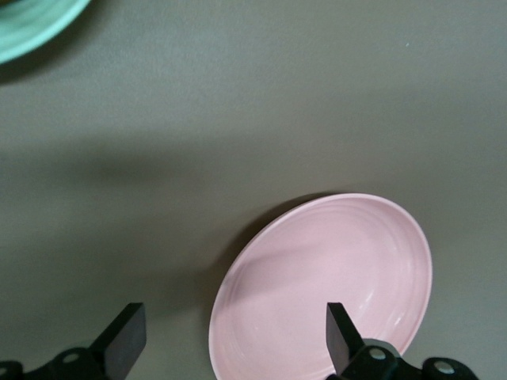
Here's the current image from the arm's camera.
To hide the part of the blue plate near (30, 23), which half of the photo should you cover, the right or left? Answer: left
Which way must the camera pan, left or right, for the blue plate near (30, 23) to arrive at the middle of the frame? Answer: left
